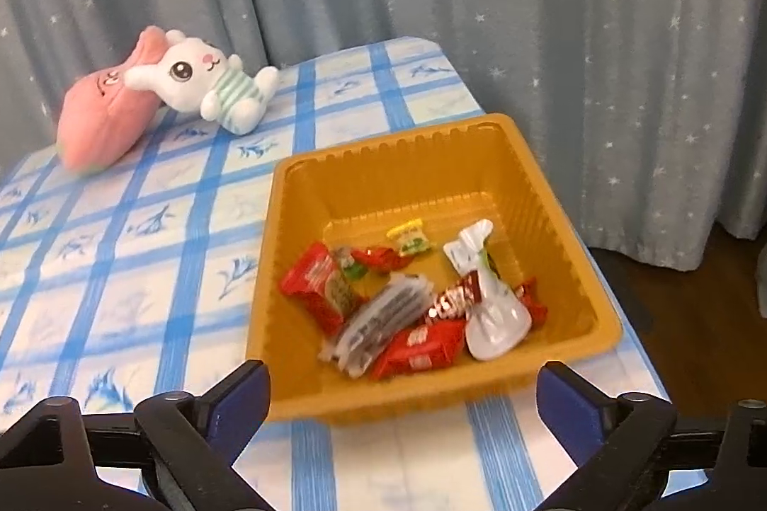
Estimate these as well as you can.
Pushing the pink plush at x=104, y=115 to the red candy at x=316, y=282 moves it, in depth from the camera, closer
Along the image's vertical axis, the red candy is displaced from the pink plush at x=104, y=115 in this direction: down.
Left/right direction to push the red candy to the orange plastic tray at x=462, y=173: right.
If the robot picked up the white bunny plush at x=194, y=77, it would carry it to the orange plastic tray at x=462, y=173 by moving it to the right in the frame.
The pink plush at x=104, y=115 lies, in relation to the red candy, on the left side of it in the image.
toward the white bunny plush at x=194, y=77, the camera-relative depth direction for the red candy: farther
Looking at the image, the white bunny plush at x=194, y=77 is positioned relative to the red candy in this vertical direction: up.
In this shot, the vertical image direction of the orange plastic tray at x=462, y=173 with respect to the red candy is up.
